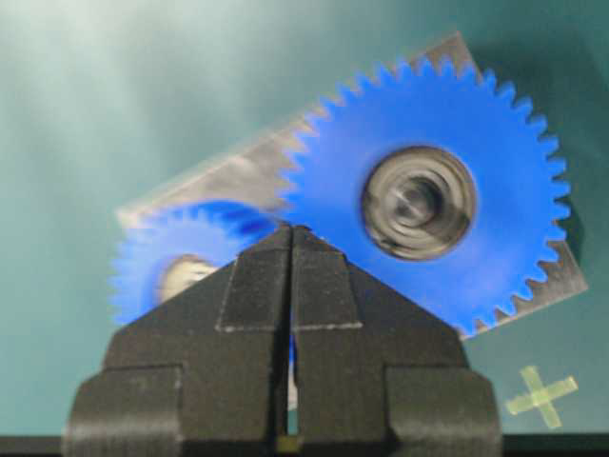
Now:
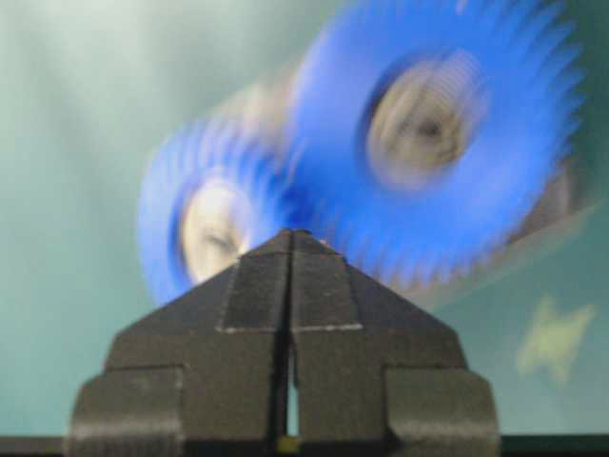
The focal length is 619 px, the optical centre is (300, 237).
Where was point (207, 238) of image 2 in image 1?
hidden
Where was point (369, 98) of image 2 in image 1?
[371, 167]
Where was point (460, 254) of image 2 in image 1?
hidden
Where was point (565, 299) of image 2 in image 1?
[550, 361]
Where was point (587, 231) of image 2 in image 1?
[576, 296]
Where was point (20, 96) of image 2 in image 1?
out of view
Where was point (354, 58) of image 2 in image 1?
[357, 124]
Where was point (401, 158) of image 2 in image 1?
[401, 231]
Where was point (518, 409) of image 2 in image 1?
out of view
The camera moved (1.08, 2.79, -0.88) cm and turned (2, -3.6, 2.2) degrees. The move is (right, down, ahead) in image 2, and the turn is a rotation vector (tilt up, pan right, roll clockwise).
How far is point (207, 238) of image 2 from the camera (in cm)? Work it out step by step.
Match in image 1: hidden, so can't triangulate
Estimated depth ≈ 20.5 cm
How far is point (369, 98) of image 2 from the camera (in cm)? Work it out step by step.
Match in image 1: (371, 167)
Lens distortion: small
Without the rotation = (371, 167) rotated by (-2, 3.6, -2.2) degrees = (408, 185)
Disparity in y = 185 − 98 = 87 px
Pixels from centre = 185 − 237 = -52 px
Depth = (focal length × move down − pixels from centre × move ahead) / disparity = (619 × 2.79 − (-52) × (-0.88)) / 87 = (1727.01 − 45.76) / 87 = 1681.25 / 87 = 19.3 cm
